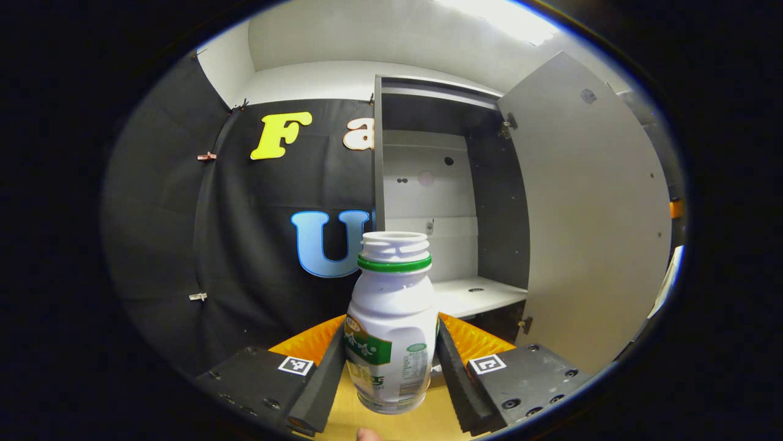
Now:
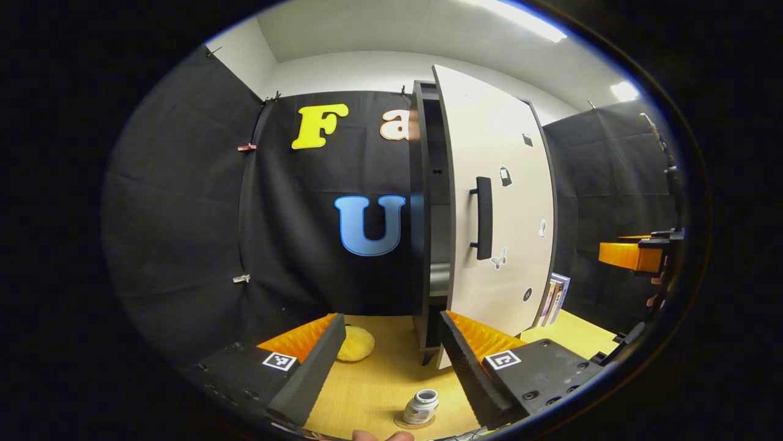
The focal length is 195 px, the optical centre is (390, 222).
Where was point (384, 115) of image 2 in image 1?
[349, 123]
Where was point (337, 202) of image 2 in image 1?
[295, 217]
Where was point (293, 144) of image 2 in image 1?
[252, 154]
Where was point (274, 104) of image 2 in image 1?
[240, 112]
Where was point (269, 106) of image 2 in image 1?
[235, 114]
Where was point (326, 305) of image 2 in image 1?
[286, 330]
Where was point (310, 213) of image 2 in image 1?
[265, 229]
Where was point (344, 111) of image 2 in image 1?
[307, 120]
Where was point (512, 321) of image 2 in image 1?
hidden
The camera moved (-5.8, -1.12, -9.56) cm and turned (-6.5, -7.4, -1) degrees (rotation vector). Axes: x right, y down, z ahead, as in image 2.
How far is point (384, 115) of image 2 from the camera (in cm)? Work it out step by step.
Match in image 1: (349, 123)
Lens distortion: too large to triangulate
Estimated depth ≈ 90.6 cm
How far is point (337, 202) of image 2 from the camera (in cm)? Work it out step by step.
Match in image 1: (295, 217)
Lens distortion: too large to triangulate
Estimated depth ≈ 87.4 cm
